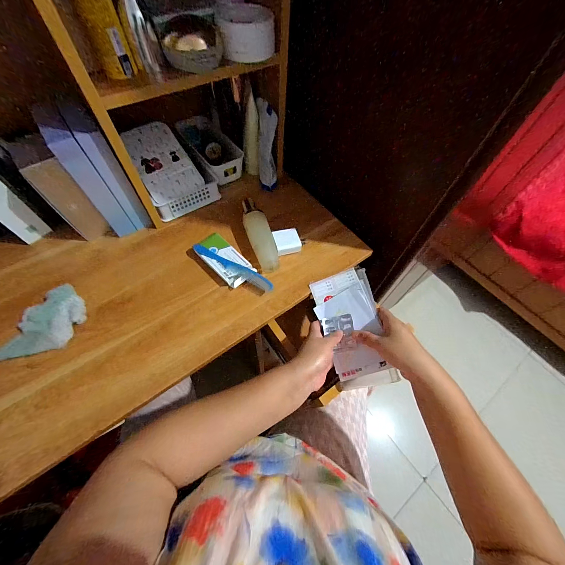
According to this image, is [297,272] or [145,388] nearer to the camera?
[145,388]

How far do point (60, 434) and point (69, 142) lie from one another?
42.6 centimetres

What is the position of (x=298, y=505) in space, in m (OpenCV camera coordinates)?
(0.018, 0.244, 0.280)

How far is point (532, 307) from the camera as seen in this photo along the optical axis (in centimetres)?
108.4

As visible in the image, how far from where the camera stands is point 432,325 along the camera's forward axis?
1.320m

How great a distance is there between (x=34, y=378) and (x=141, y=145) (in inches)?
18.06

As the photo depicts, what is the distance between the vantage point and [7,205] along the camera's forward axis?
0.467 m

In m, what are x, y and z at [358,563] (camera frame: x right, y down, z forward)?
(0.069, 0.254, 0.230)

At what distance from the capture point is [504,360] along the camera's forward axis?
120.8 centimetres

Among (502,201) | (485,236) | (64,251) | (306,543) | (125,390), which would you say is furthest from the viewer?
(485,236)

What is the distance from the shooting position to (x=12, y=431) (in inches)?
14.62

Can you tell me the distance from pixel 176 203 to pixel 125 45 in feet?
0.824

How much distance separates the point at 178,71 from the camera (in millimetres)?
404

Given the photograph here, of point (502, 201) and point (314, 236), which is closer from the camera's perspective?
point (314, 236)

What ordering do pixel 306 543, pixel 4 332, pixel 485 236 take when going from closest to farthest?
pixel 306 543 → pixel 4 332 → pixel 485 236

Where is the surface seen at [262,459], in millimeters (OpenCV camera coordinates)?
(-32, 278, 404)

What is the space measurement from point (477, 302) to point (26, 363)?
158.7cm

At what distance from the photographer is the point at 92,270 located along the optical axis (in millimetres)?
512

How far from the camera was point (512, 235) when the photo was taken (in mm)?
1030

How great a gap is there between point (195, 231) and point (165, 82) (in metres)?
0.253

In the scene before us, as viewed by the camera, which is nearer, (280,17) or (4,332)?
(280,17)

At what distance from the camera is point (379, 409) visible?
1.066 meters

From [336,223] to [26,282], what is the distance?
0.624 meters
